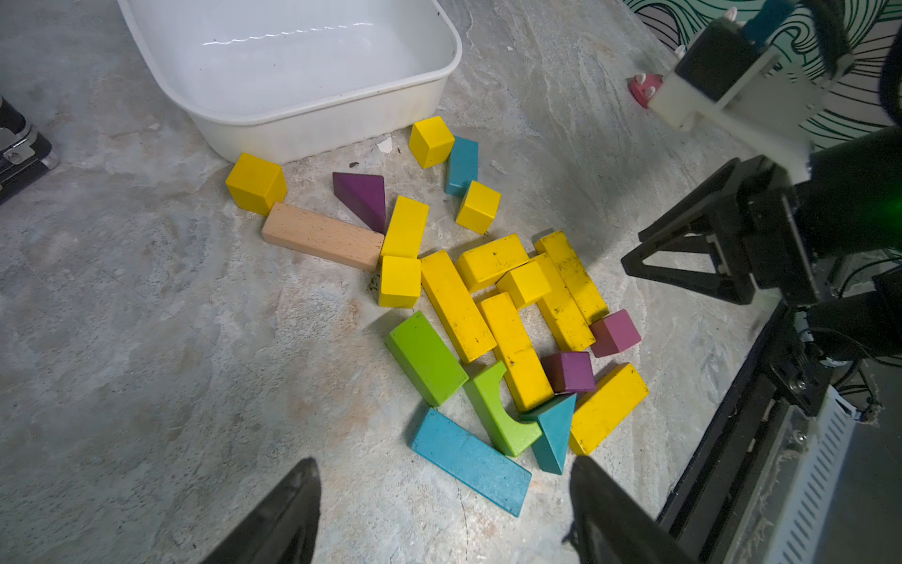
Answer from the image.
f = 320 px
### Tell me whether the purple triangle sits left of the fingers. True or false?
true

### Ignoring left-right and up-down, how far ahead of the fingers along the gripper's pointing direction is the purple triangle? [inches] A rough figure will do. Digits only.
8

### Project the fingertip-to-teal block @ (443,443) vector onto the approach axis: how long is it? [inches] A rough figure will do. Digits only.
4

